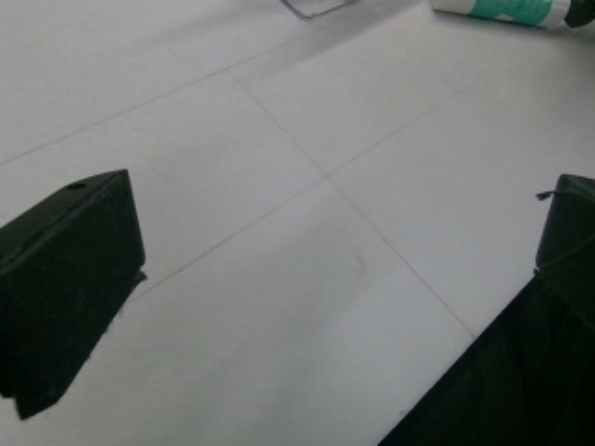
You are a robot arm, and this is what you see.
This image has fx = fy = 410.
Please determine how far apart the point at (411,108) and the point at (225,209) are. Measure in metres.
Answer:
It's about 0.132 m.
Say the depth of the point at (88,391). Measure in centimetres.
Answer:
Somewhere near 15.6 cm.
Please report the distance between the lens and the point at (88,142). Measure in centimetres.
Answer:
20.6 cm from the camera.
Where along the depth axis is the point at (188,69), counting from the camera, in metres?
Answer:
0.237 m or so.
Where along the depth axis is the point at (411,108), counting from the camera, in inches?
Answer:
Maybe 9.7 in.
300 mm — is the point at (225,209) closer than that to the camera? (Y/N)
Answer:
Y
